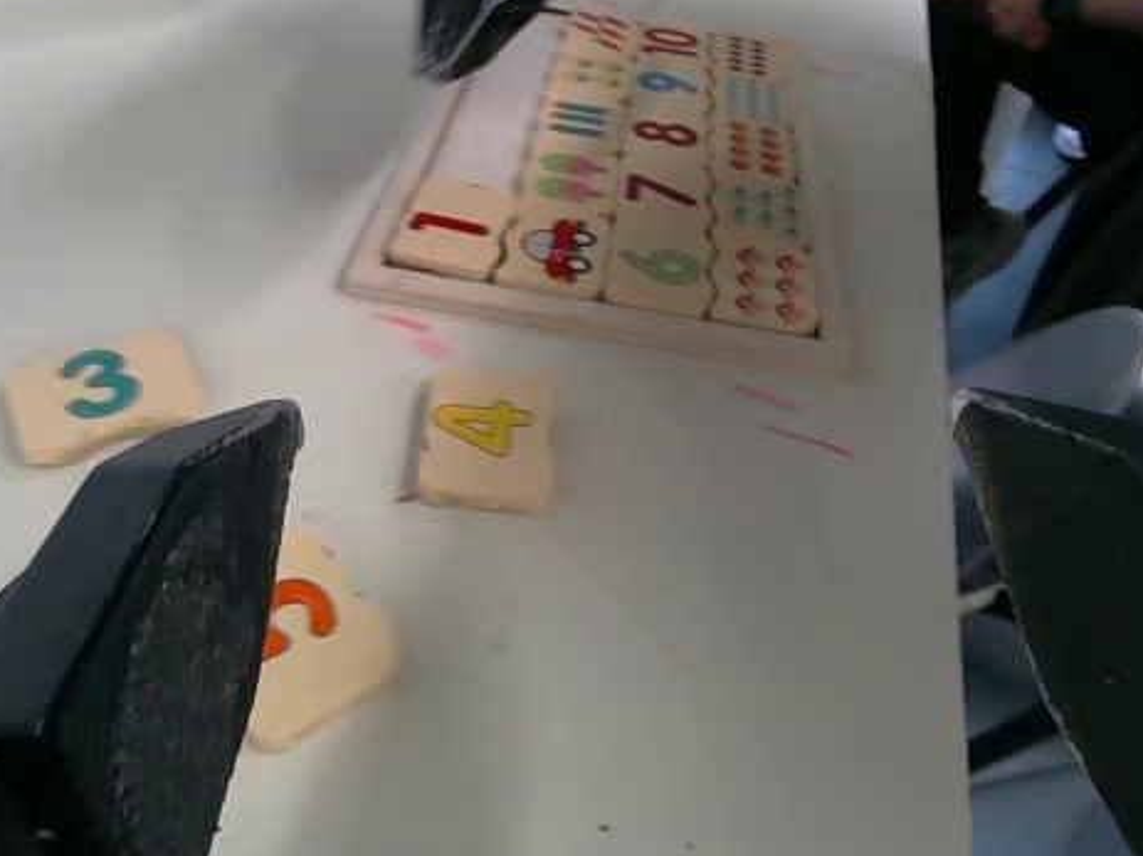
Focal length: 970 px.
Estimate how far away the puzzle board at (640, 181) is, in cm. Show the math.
True size: about 12.9 cm
Edges: (413, 140), (826, 215)
Size in pixels = sqrt((826 - 413)^2 + (215 - 140)^2) = 420 px
Distance = focal length * true size / size in pixels = 970 * 12.9 / 420 = 29.8 cm
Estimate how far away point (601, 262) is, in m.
0.259
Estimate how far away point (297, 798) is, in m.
0.151
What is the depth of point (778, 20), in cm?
41.5
